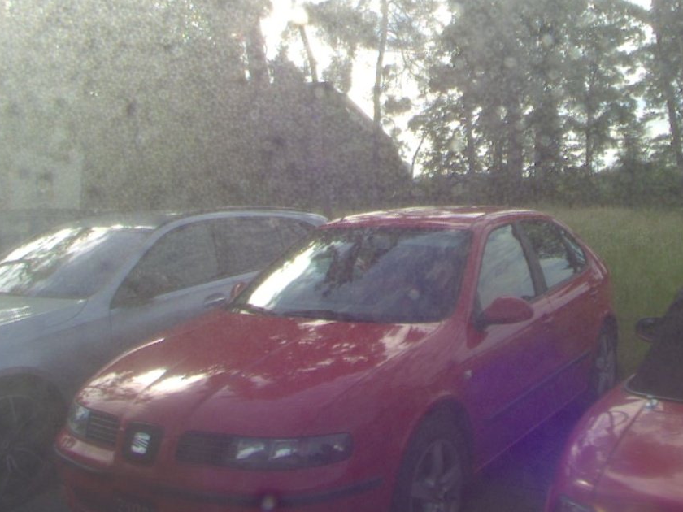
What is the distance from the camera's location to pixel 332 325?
379 cm

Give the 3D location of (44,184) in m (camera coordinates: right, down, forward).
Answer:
(-24.06, -5.65, 66.15)

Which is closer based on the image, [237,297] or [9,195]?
[237,297]

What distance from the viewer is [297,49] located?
13.2 metres

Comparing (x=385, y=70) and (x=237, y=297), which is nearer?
(x=237, y=297)

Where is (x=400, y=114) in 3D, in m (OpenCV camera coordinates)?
(4.17, -9.62, 56.11)

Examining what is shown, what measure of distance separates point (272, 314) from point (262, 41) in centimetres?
984

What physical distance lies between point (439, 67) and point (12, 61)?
44801mm

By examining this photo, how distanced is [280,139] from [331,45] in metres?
3.59

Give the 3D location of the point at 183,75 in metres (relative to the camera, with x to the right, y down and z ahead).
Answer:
(-2.24, -2.48, 11.42)

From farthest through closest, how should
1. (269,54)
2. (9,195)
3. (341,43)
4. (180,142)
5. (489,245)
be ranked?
(9,195) > (180,142) > (269,54) > (341,43) > (489,245)

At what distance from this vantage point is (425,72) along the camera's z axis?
57.0m

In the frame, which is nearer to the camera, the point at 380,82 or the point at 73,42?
the point at 73,42

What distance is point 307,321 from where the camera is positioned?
3.86m

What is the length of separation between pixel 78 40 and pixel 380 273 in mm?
23862

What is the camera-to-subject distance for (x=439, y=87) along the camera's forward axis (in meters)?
57.4

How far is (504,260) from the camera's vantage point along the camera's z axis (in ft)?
15.4

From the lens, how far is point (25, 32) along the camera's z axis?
11282 millimetres

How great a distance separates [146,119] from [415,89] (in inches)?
1895

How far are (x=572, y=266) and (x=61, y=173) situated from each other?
220ft

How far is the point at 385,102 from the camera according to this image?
56818 mm

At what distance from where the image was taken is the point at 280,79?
15.2m

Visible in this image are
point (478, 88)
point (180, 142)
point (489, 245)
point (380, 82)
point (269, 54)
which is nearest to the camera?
point (489, 245)
